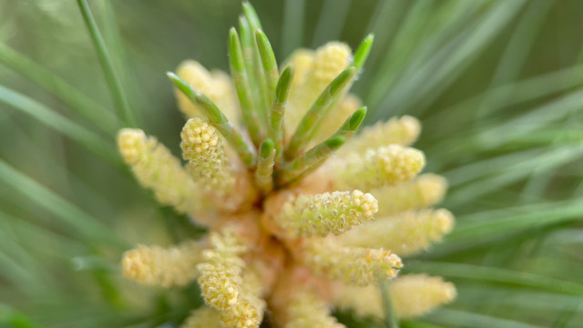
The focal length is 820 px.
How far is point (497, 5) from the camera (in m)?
0.148
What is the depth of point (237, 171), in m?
0.107
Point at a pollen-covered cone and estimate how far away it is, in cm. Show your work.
Pixel: (400, 297)
Edges: (334, 302), (455, 291)
Span in the image = sqrt((455 - 334)**2 + (302 - 291)**2) = 121 px
Real span ~ 1.6 cm
Distance = focal length * real span / span in the image = 820 * 1.6 / 121 = 10.8 cm
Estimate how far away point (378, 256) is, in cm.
9.7
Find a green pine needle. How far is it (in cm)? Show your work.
Pixel: (218, 120)
Edges: (170, 72), (256, 163)
Span in the image = sqrt((256 - 170)**2 + (163 - 72)**2) = 125 px
Real span ~ 1.5 cm
Distance = focal length * real span / span in the image = 820 * 1.5 / 125 = 9.8 cm
